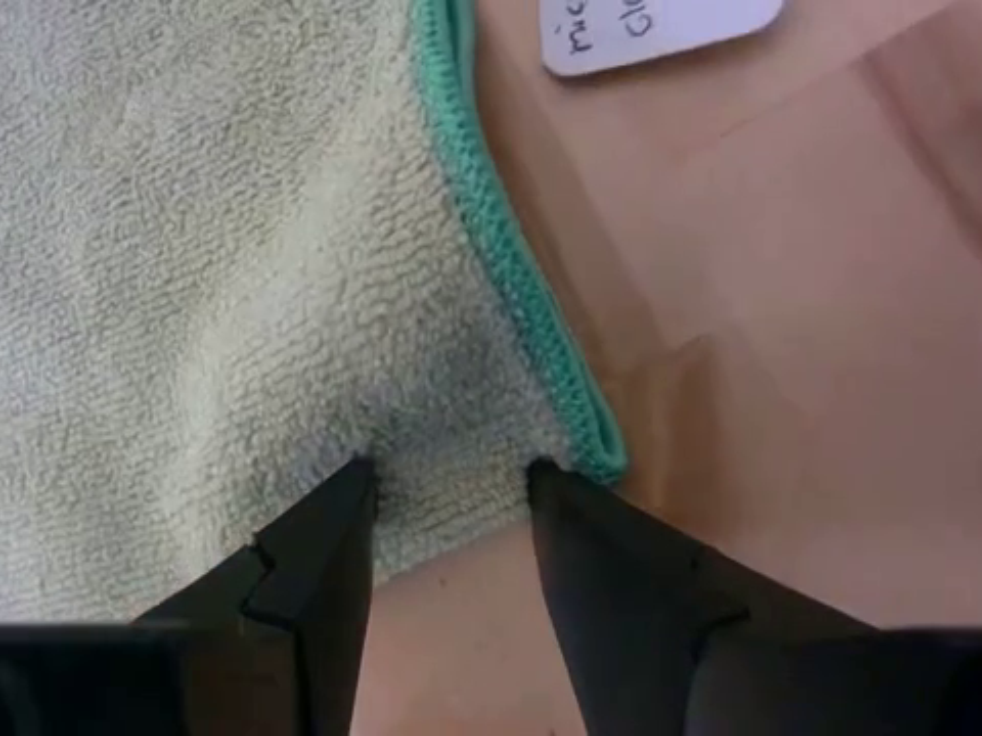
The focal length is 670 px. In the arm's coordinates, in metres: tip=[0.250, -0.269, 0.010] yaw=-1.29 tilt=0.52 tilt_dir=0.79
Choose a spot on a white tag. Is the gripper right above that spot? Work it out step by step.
White tag: pixel (655, 31)
Spot straight below the gripper: (464, 487)
Gap right in the picture ≈ 0.035 m
Gap up in the picture ≈ 0.077 m
Picture right, in the arm's axes = (cos(yaw), sin(yaw)) = (cos(-1.29), sin(-1.29)) = (0.277, -0.961)
Picture up, in the arm's axes = (-sin(yaw), cos(yaw)) = (0.961, 0.277)
Move = gap right × picture right + gap up × picture up = 0.035 × (0.277, -0.961) + 0.077 × (0.961, 0.277) = (0.084, -0.012) m
Goal = tip + move = (0.250, -0.269) + (0.084, -0.012) = (0.334, -0.281) m
Length of the move = √(0.084² + (-0.012)²) = 0.085 m
Lined up (within 0.02 m)? 0.085 ≥ 0.02, so no
